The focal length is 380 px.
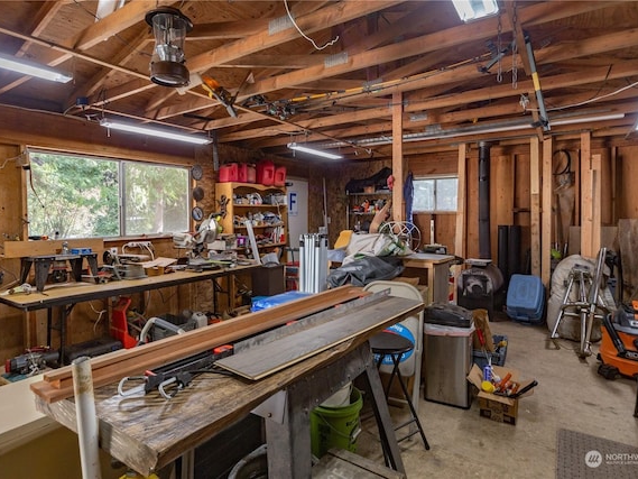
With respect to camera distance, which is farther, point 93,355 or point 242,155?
point 242,155

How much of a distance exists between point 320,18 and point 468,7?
811mm

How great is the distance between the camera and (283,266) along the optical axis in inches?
214

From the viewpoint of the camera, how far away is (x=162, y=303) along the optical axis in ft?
17.2

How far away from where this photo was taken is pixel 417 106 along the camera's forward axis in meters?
4.14

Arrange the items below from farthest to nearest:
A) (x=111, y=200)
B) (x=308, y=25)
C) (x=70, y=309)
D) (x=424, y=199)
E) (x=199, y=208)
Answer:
(x=424, y=199), (x=199, y=208), (x=111, y=200), (x=70, y=309), (x=308, y=25)

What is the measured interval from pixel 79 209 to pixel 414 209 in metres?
5.60

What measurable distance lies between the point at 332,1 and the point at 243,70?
6.39ft

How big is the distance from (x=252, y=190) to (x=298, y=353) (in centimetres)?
552

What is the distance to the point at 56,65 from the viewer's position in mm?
3143

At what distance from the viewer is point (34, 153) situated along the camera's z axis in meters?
4.02

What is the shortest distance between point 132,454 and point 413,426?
2.31m

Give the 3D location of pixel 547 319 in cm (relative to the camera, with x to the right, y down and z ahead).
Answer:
(302, 105, 516)

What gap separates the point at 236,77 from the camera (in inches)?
159

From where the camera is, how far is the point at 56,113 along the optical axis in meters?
4.10

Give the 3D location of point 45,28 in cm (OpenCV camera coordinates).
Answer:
(-185, -142, 255)

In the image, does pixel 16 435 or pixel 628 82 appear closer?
pixel 16 435

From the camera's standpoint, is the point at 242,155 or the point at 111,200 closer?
the point at 111,200

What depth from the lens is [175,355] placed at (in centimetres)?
135

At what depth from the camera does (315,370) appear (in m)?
1.35

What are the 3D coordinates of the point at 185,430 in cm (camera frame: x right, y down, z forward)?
(-32, 45, 90)

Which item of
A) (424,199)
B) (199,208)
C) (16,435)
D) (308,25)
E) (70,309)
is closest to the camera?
(16,435)

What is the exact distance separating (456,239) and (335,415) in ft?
16.0
